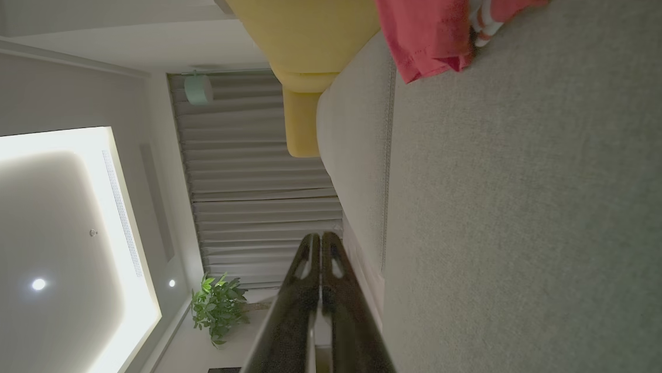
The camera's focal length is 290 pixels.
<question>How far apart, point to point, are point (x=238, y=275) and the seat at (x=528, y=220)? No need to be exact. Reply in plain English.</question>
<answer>The 3D distance between point (x=238, y=275) and the seat at (x=528, y=220) comes to 173 inches.</answer>
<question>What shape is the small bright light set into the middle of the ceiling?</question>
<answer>Round</answer>
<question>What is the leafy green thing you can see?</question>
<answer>A plant</answer>
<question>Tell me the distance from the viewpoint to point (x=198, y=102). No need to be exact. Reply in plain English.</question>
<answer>The scene depth at point (x=198, y=102) is 121 inches.</answer>
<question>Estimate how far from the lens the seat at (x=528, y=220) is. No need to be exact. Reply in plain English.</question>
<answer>The range from the camera to the seat at (x=528, y=220) is 6 inches.</answer>
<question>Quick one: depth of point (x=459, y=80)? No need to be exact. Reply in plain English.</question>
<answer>The estimated depth of point (x=459, y=80) from the camera is 8 inches.</answer>
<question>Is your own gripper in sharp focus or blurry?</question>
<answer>Blurry</answer>
